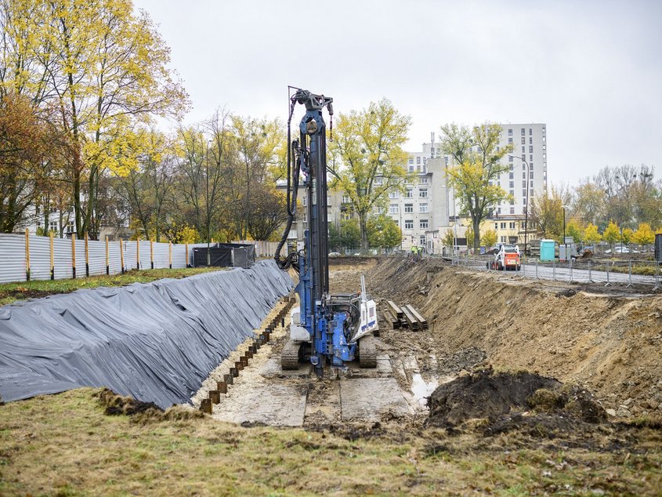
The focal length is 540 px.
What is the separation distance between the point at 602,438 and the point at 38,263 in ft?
54.8

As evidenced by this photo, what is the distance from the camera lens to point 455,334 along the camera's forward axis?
59.0 feet

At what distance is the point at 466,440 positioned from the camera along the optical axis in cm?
716

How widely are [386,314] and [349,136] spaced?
3594 centimetres

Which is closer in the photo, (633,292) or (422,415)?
(422,415)

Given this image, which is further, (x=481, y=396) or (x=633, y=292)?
(x=633, y=292)

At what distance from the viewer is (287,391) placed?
1243 cm

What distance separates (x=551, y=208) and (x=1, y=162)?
197ft

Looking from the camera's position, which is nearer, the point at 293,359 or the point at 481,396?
the point at 481,396

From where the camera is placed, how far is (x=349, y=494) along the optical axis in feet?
17.2

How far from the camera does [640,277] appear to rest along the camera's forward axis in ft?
73.1

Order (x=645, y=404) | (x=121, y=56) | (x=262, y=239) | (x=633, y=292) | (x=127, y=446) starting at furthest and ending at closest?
1. (x=262, y=239)
2. (x=121, y=56)
3. (x=633, y=292)
4. (x=645, y=404)
5. (x=127, y=446)

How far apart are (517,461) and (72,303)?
8.41 meters

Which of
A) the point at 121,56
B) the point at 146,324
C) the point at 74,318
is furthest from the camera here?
the point at 121,56

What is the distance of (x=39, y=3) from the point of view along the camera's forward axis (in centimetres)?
2123

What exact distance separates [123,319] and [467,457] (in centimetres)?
786

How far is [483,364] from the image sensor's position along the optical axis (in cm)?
1346

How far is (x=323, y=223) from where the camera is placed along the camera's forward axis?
1371 cm

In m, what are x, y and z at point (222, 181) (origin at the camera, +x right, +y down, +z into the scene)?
(-9.91, -6.14, 49.37)

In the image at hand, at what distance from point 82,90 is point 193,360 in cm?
1487

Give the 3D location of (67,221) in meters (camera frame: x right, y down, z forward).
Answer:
(-19.27, -1.98, 39.24)

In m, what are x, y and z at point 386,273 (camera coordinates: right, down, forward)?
(4.65, 2.07, 45.40)

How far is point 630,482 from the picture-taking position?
17.8 feet
